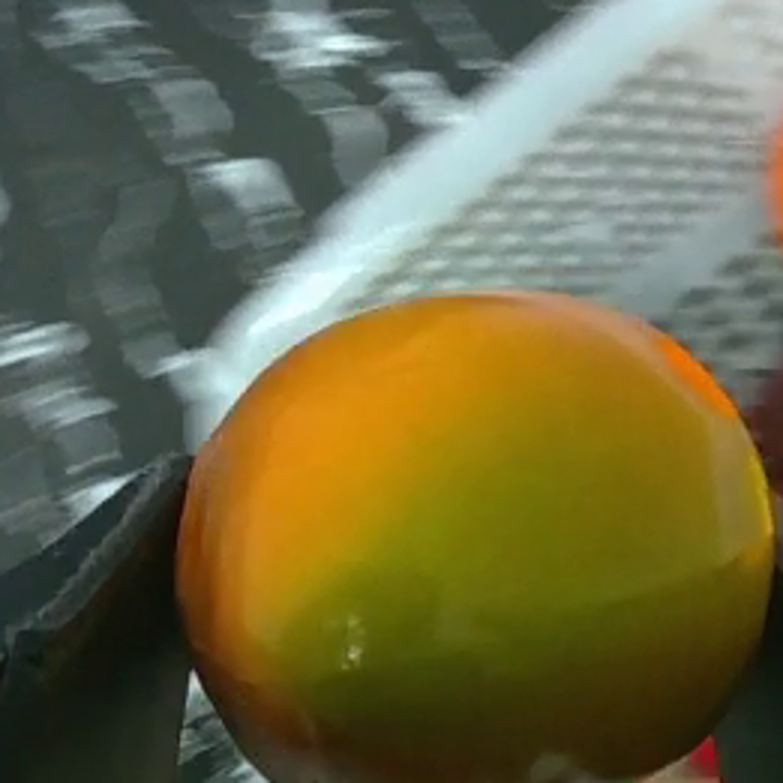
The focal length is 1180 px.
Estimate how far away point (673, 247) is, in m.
0.368
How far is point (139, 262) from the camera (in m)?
0.447
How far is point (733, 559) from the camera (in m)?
0.104
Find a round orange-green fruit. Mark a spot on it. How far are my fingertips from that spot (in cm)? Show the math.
Where the fingertips would meet: pixel (447, 487), depth ≈ 14.9 cm
Round orange-green fruit: pixel (484, 502), depth ≈ 9.8 cm
Ahead = object depth - fingertip depth = 9.8 - 14.9 = -5.1 cm
Right of the fingertips ≈ 0.4 cm
Down from the fingertips ≈ -0.5 cm
Distance = √(ahead² + right² + down²) = √((-5.1)² + 0.4² + (-0.5)²) = 5.1 cm
